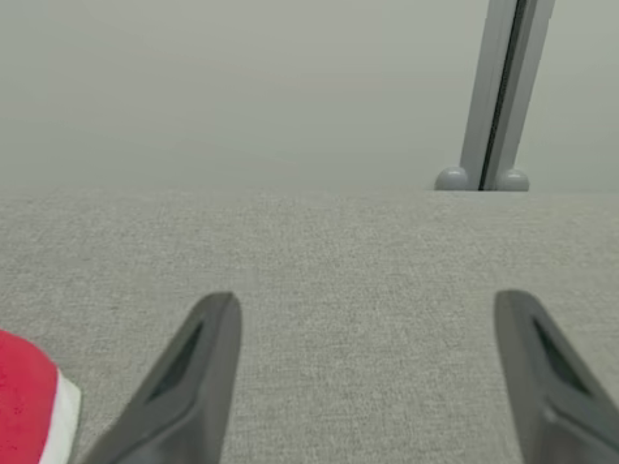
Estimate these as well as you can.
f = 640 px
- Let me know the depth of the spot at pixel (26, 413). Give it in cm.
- roughly 20.5 cm
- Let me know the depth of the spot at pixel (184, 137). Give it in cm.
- roughly 70.6 cm
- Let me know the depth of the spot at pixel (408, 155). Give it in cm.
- roughly 73.2 cm
